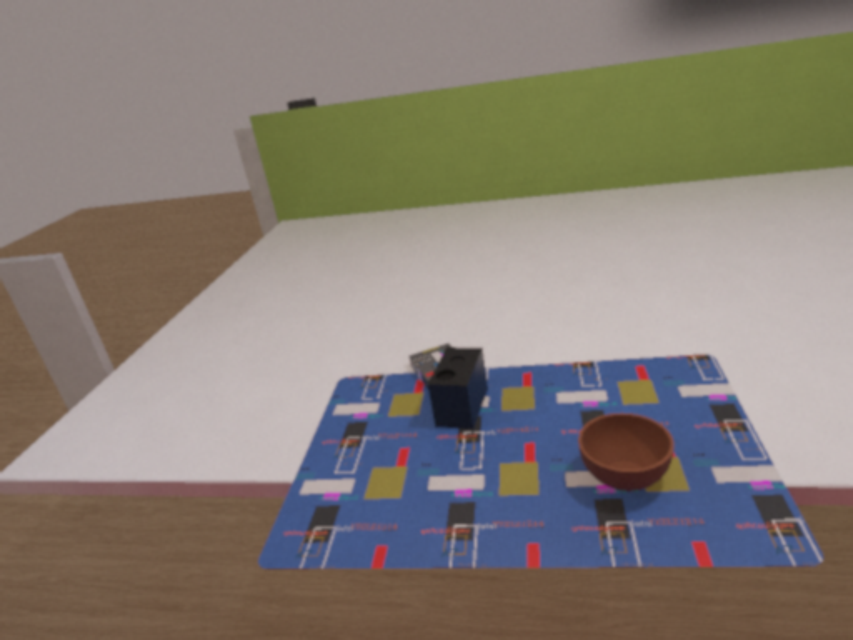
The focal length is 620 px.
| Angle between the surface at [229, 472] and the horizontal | 1 degree |
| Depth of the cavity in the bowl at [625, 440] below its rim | 5cm |
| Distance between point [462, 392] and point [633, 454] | 22cm |
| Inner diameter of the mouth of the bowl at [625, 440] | 9cm |
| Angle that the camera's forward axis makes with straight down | 63 degrees |
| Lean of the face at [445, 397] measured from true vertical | 0 degrees |
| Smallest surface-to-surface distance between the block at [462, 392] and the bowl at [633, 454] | 16cm |
